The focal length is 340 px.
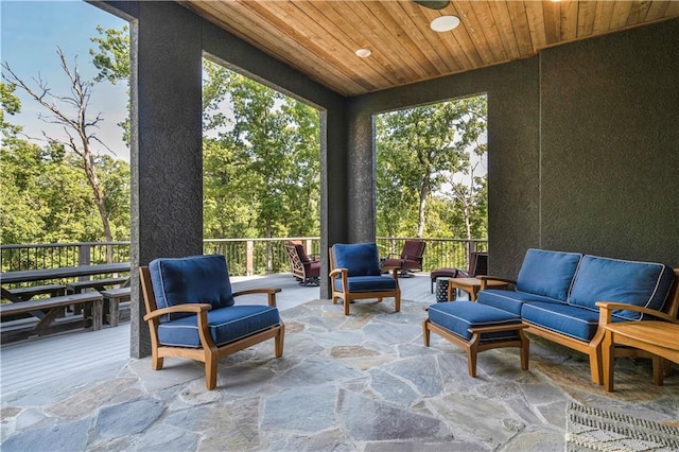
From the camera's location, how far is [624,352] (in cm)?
238

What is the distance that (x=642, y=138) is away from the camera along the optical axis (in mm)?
3377

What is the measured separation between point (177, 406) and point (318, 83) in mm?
4370

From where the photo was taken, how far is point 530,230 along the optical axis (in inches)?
162

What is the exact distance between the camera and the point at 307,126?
11.5 m

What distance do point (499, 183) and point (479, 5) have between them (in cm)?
206

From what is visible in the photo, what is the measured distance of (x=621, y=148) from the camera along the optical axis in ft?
11.4

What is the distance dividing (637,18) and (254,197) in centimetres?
1000

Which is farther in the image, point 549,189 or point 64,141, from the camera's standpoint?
point 64,141

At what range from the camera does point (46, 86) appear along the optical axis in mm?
7254

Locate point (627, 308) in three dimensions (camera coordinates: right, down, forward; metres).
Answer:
(2.08, 0.59, 2.44)

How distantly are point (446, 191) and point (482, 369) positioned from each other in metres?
9.18

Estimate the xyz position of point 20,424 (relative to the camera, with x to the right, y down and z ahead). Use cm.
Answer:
(-181, 113, 193)

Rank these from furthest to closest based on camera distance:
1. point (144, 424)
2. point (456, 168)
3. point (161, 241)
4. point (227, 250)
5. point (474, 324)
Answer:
point (456, 168) → point (227, 250) → point (161, 241) → point (474, 324) → point (144, 424)

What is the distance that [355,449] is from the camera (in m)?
1.71

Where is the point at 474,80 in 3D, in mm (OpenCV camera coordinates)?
(1803, -1944, 4516)

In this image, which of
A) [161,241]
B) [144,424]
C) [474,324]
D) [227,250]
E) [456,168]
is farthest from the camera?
[456,168]

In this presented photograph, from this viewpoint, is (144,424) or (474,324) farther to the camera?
(474,324)

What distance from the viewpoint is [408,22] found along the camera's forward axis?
3365 millimetres

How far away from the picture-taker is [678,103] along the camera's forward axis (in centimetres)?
324

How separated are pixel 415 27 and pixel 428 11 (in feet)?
0.92

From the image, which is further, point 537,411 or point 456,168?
point 456,168

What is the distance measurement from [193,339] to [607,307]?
9.61 feet
